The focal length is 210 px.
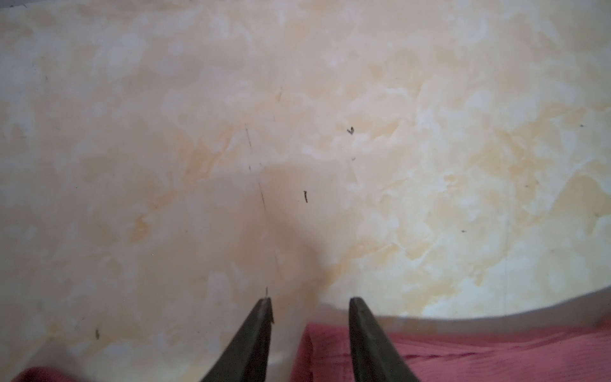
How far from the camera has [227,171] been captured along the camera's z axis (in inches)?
5.00

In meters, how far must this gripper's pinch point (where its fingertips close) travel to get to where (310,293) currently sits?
0.019

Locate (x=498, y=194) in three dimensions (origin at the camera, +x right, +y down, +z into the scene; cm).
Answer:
(11.0, 0.3, 12.3)

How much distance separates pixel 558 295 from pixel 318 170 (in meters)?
0.142

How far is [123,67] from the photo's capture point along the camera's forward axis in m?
0.141

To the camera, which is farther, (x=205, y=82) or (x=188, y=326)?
(x=205, y=82)

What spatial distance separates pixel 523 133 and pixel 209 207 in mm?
193

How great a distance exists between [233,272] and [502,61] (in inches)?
8.17

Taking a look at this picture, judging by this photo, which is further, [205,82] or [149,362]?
[205,82]

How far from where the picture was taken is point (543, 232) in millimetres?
119

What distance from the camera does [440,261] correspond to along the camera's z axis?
11.7cm

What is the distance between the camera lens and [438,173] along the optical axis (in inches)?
4.95

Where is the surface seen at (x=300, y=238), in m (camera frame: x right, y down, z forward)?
(-0.004, 0.026, 0.119)

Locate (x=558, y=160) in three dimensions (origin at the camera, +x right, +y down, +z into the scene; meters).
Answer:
(0.149, -0.016, 0.127)

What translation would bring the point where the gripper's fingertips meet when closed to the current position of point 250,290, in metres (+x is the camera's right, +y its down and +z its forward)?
(-0.031, 0.000, 0.019)

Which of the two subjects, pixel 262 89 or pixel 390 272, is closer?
pixel 390 272

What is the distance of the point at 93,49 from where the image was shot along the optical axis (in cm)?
14.4

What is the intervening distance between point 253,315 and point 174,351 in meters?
0.063

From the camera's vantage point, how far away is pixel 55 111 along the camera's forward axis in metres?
0.135

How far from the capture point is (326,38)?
0.144 m

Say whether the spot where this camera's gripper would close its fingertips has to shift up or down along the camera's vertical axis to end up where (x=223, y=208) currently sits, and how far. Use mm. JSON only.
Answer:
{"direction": "up", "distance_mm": 40}

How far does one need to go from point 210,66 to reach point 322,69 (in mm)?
74

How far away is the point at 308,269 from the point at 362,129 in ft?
0.274

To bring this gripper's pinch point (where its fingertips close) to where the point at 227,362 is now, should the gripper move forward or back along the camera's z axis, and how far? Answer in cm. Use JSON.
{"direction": "back", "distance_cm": 3.2}

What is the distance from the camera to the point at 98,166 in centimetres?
12.8
